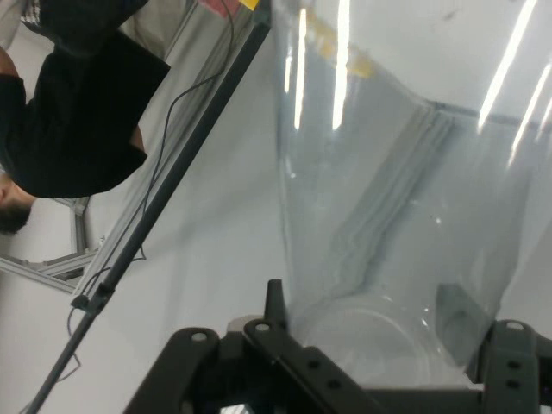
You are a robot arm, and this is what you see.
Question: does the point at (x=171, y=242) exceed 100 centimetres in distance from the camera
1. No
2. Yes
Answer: 2

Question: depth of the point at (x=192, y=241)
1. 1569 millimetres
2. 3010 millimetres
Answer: 1

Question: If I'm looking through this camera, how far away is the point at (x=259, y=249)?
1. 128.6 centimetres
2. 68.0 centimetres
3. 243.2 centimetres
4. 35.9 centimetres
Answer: 1

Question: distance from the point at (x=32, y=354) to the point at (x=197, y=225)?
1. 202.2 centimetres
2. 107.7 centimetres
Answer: 2

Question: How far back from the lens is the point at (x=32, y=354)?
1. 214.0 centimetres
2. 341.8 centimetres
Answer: 1

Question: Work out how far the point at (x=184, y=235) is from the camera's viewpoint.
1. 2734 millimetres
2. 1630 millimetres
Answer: 2

